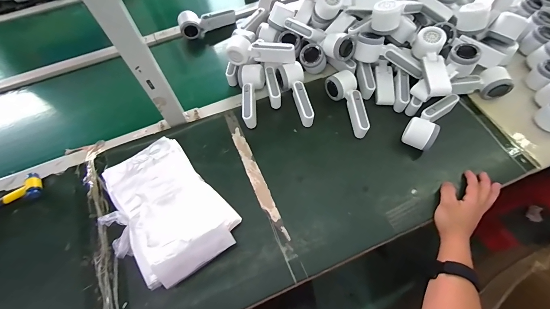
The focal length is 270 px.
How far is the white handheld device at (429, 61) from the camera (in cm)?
57.0
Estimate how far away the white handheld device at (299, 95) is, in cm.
62.5
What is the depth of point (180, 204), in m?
0.46
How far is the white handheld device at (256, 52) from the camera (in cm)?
63.7
